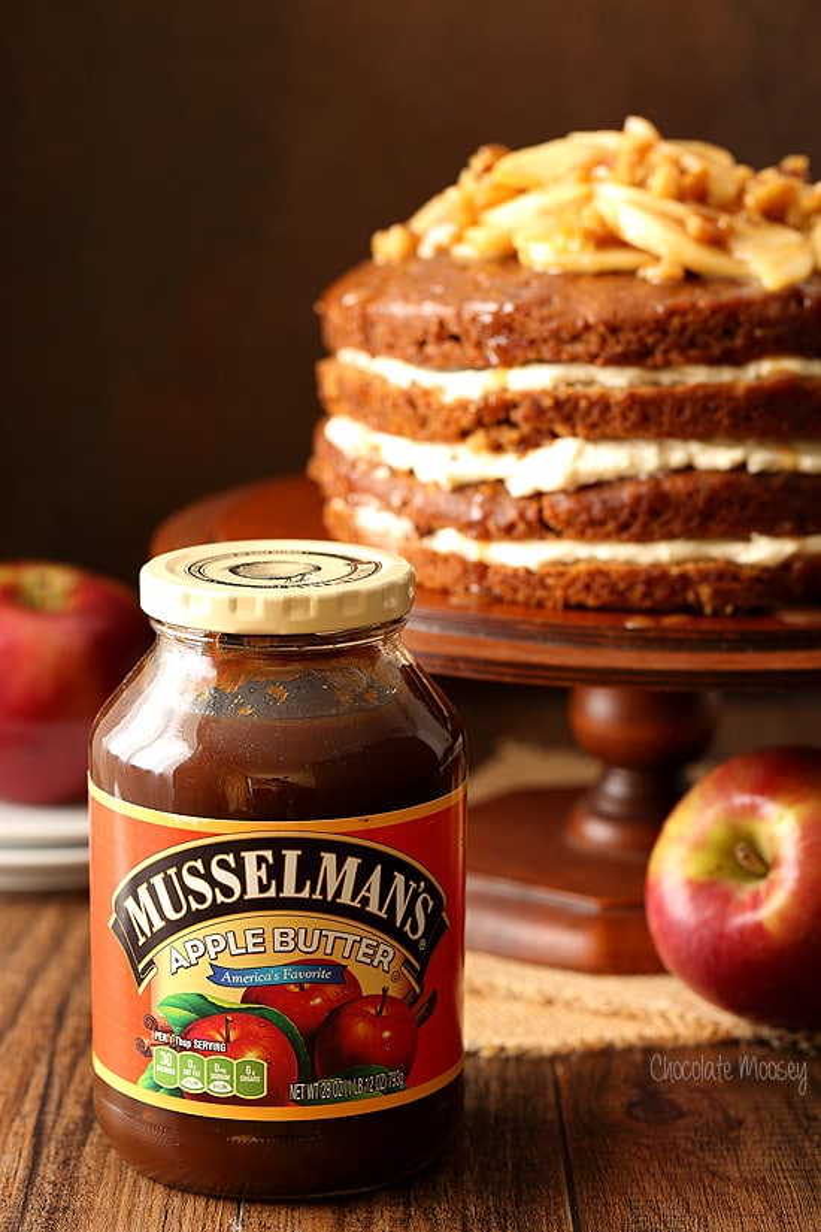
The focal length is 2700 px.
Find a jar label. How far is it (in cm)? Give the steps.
Position in the image: (278, 959)
Opposite edges: (93, 959), (460, 959)
Size in pixels = 460 − 93 = 367 px
Physical size ≈ 9.2 cm
Depth = focal length × physical size ÷ size in pixels = 2700 × 9.2 ÷ 367 = 67.7 cm
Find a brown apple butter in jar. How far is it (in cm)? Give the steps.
Position in the image: (278, 877)
Opposite edges: (278, 541), (278, 1195)
Size in pixels = 1195 − 541 = 654 px
Physical size ≈ 16.4 cm
Depth = focal length × physical size ÷ size in pixels = 2700 × 16.4 ÷ 654 = 67.7 cm
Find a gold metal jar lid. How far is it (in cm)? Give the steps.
Position in the image: (278, 587)
Opposite edges: (141, 587), (412, 587)
Size in pixels = 412 − 141 = 271 px
Physical size ≈ 6.8 cm
Depth = focal length × physical size ÷ size in pixels = 2700 × 6.8 ÷ 271 = 67.7 cm
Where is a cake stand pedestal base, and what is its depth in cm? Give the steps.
Position in the image: (587, 837)
Opposite edges: (515, 956), (670, 693)
Size in pixels = √((670 − 515)² + (956 − 693)²) = 305 px
Physical size ≈ 10.3 cm
Depth = focal length × physical size ÷ size in pixels = 2700 × 10.3 ÷ 305 = 91.2 cm
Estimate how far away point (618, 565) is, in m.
0.83
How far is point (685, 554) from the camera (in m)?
0.83
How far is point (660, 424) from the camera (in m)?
0.82
